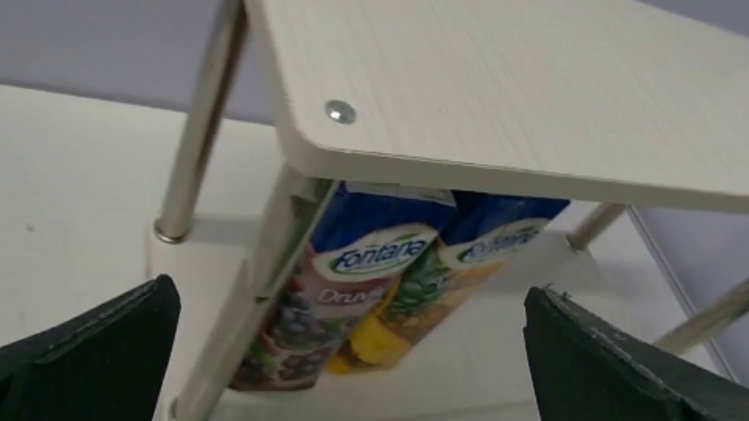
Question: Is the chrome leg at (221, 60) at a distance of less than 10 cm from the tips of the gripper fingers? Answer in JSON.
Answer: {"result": false}

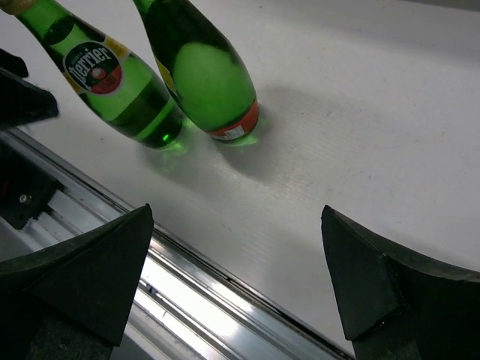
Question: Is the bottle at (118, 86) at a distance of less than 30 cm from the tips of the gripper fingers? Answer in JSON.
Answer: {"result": true}

